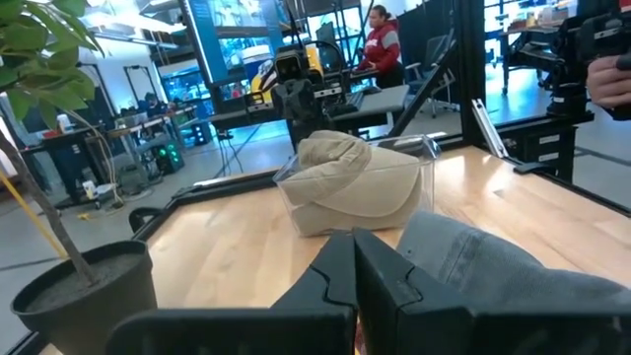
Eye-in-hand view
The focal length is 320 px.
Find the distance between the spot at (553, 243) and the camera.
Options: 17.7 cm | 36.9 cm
36.9 cm
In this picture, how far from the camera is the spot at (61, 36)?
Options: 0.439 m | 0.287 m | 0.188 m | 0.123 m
0.287 m
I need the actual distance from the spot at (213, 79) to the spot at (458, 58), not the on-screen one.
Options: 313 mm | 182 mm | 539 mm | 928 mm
928 mm
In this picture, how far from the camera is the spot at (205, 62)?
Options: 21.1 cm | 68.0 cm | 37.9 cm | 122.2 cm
122.2 cm
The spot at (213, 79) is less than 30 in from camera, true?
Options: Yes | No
No
